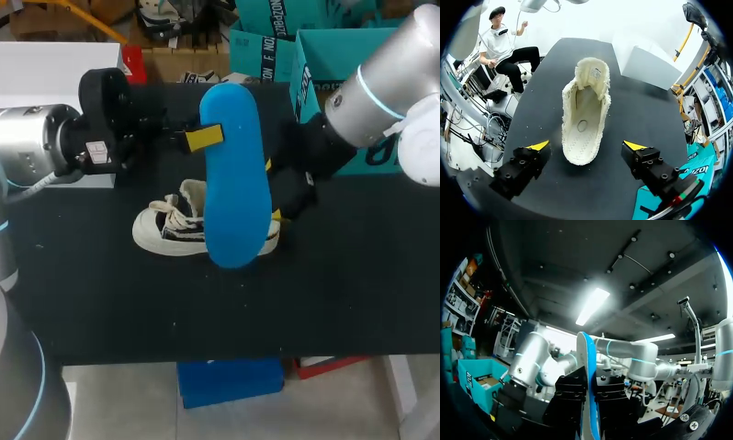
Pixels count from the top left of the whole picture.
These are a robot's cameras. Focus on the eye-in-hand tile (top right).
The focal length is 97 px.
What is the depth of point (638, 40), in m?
0.48
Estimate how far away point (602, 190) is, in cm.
16.0
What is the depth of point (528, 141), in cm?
19.8
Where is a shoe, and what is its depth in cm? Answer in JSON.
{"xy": [584, 114], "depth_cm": 23.1}
